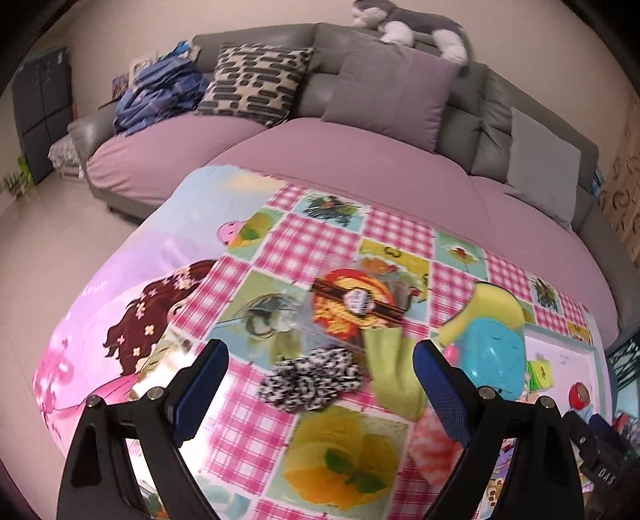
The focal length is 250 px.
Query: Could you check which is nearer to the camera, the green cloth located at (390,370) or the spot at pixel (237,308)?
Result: the green cloth located at (390,370)
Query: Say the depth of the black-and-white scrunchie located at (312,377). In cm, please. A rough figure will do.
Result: roughly 21 centimetres
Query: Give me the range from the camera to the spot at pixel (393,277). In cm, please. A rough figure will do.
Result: roughly 34 centimetres
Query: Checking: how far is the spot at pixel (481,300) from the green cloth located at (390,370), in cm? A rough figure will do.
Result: roughly 12 centimetres
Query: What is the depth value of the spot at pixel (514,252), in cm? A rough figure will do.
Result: roughly 48 centimetres
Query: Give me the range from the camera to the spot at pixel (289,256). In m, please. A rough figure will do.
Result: roughly 0.34 metres
